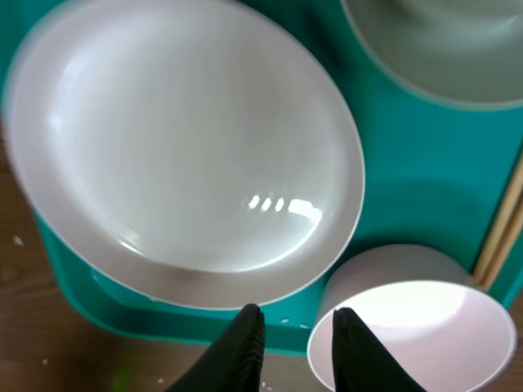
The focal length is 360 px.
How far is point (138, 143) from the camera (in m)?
0.188
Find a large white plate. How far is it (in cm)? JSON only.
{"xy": [183, 137], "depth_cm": 18.5}
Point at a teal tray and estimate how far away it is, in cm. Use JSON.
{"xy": [440, 150], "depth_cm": 18.7}
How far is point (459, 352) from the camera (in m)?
0.256
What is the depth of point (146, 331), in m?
0.268
